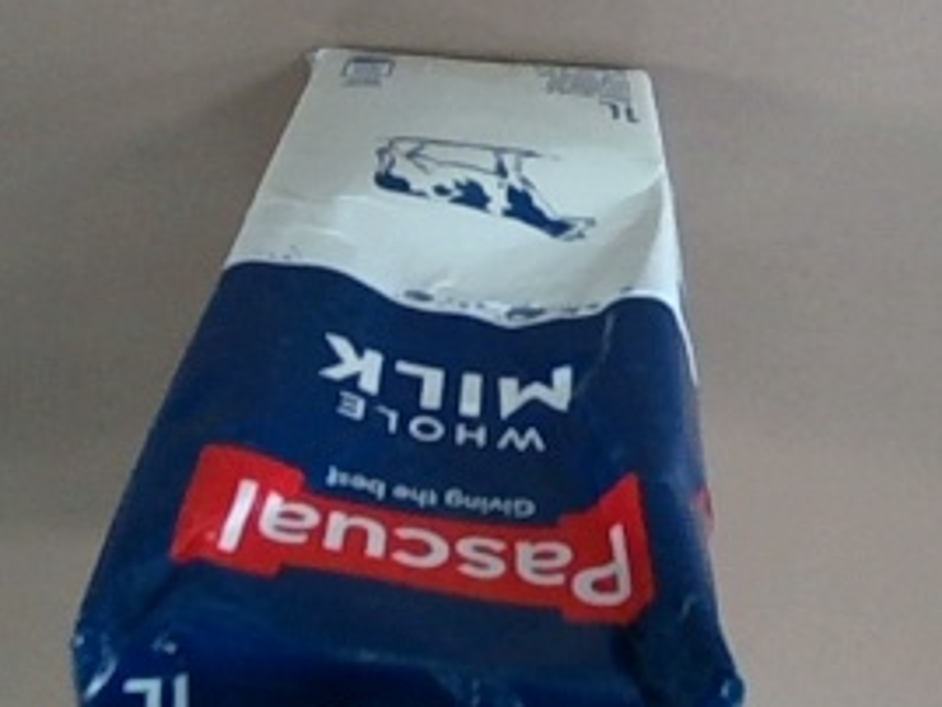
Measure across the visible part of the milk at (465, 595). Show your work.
Real size ≈ 6.7 cm
Edges: (85, 595), (716, 595)
Size in the image = 716 − 85 = 631 px
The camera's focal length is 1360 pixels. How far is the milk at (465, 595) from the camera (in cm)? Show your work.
Distance from the camera = focal length × real size ÷ size in the image = 1360 × 6.7 ÷ 631 = 14.4 cm
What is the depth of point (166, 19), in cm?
29.7
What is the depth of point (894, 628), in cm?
37.4
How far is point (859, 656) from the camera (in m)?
0.38
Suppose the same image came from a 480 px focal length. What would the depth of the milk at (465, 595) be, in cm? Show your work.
Distance from the camera = focal length × real size ÷ size in the image = 480 × 6.7 ÷ 631 = 5.1 cm
